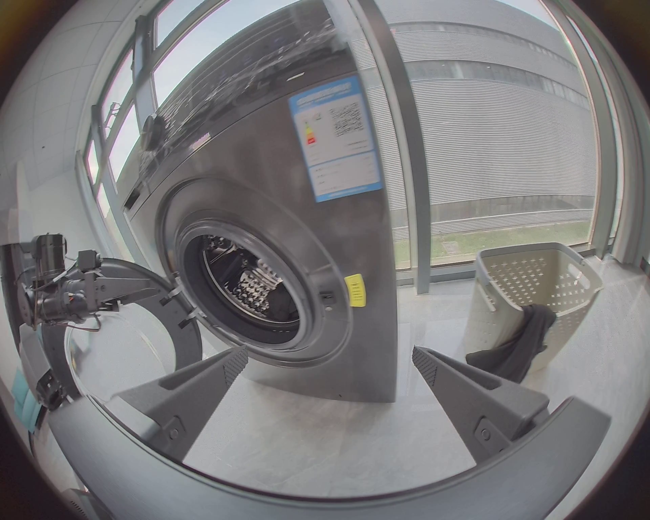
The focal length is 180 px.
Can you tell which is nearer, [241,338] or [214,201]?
[214,201]

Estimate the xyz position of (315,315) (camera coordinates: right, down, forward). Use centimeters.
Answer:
(-1.6, 9.2, 28.2)

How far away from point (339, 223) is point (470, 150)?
0.79 metres

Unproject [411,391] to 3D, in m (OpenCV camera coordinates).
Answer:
(0.274, 0.423, 0.444)

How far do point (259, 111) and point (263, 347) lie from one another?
0.46 metres

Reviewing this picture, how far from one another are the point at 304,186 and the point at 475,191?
84.7cm

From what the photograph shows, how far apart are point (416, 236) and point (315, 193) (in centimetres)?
62.9

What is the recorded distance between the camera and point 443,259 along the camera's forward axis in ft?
2.69

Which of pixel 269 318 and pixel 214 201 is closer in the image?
pixel 214 201

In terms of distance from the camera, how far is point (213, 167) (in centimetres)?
18.2

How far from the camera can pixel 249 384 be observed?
0.60 m

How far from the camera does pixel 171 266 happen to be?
34.1cm

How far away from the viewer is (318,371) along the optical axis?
0.38 metres

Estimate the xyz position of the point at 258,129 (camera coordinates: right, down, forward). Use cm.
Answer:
(-7.0, -13.5, 15.0)

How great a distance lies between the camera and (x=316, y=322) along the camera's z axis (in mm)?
291

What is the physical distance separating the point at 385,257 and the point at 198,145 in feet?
0.89

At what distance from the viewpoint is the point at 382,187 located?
0.16 metres

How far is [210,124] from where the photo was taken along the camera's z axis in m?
0.15

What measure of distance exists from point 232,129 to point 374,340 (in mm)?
357

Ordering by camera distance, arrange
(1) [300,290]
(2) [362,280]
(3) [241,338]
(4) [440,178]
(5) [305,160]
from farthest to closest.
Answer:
(4) [440,178] → (3) [241,338] → (1) [300,290] → (2) [362,280] → (5) [305,160]

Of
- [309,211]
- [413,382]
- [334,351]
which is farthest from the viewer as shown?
[413,382]

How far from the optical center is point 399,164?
63.2 cm
